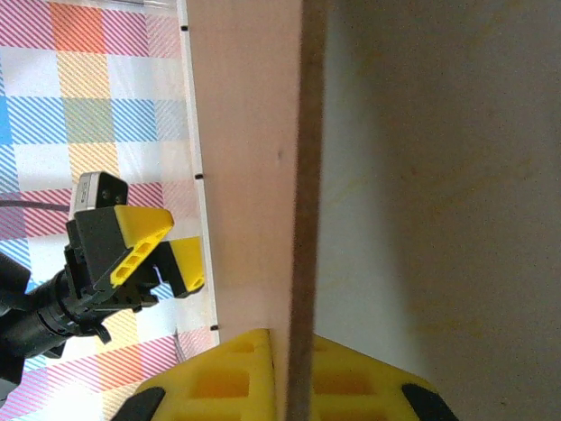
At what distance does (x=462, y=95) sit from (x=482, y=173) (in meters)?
0.025

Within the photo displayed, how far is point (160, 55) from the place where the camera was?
58.2 centimetres

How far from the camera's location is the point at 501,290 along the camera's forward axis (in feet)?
0.342

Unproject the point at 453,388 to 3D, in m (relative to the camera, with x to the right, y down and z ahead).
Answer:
(0.061, 0.062, 0.123)

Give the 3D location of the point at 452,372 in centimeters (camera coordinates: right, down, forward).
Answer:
(6.0, 5.7, 12.3)

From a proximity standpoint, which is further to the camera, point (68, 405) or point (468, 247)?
point (68, 405)

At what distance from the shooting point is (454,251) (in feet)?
0.386

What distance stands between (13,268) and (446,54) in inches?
13.89

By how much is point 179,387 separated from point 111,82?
0.782 metres

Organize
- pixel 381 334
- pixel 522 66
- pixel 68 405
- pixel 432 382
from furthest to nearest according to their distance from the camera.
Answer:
1. pixel 68 405
2. pixel 381 334
3. pixel 432 382
4. pixel 522 66

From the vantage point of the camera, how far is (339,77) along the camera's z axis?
162mm

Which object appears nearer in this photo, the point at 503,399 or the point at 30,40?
the point at 503,399

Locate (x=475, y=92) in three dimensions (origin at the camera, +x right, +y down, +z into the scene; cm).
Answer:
(5.8, -3.5, 10.5)

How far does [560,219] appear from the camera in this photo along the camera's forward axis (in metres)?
0.089

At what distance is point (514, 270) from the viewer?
3.95 inches

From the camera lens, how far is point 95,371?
73.2 cm

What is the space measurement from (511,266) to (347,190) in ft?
0.256

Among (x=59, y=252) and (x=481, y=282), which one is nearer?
(x=481, y=282)

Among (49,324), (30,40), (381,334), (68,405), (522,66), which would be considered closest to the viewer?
(522,66)

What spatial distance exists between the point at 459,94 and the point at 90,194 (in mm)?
313

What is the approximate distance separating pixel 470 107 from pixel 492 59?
14 millimetres

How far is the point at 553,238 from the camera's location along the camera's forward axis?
0.091 metres

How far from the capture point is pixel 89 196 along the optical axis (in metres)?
0.321
